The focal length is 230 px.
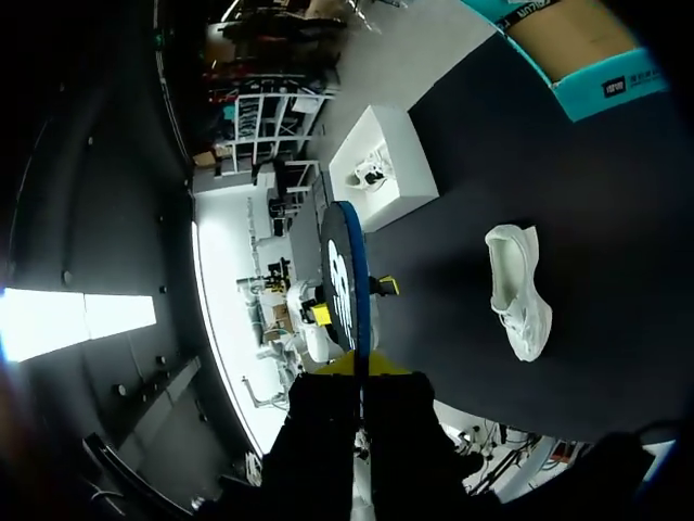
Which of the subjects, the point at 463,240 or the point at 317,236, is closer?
the point at 463,240

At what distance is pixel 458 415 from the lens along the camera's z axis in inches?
63.78

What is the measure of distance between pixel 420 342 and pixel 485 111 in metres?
0.742

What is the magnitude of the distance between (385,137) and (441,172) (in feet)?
0.576

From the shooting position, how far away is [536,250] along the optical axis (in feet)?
1.159

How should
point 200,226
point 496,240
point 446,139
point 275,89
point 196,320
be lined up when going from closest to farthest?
point 496,240
point 446,139
point 275,89
point 196,320
point 200,226

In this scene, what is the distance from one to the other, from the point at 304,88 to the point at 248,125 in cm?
109.4

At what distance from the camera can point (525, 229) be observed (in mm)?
378

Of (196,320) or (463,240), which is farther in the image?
(196,320)

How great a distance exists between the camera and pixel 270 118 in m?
3.297

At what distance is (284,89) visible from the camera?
93.69 inches

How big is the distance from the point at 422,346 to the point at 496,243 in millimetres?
505

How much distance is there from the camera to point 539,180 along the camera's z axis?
1.056 ft

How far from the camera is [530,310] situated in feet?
1.056

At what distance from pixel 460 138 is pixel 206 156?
190.52 inches

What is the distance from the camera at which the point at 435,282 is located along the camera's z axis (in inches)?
25.77

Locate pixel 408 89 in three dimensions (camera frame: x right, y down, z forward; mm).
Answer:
(391, -1515, 1481)

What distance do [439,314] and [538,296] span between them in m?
0.338

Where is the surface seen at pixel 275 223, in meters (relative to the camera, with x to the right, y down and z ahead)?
(-1.506, -0.769, 3.723)

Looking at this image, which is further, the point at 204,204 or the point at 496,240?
the point at 204,204

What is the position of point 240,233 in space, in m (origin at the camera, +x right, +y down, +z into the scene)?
(-2.570, -0.700, 4.271)

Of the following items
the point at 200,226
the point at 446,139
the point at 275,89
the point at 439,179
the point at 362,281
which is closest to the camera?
the point at 362,281

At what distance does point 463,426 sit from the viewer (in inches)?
61.17
